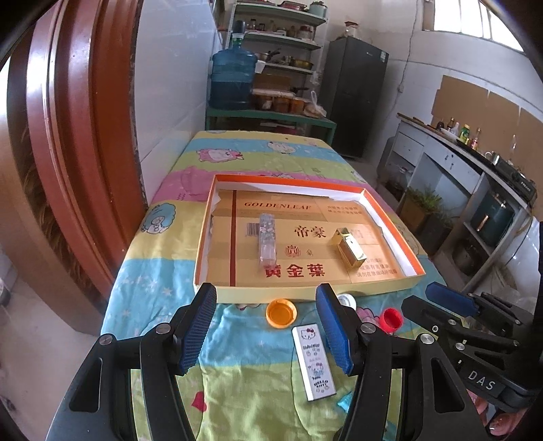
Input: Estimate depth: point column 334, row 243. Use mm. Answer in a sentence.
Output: From where the picture was taken, point column 334, row 243 is about 300 millimeters away.
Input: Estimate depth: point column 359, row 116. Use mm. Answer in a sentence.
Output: From where the picture was taken, point column 359, row 116 is about 1973 millimeters away.
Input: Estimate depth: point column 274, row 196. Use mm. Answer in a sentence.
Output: From where the picture was taken, point column 274, row 196 is about 374 millimeters away.
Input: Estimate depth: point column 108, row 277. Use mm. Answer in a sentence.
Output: From where the picture was taken, point column 108, row 277 is about 285 millimeters away.
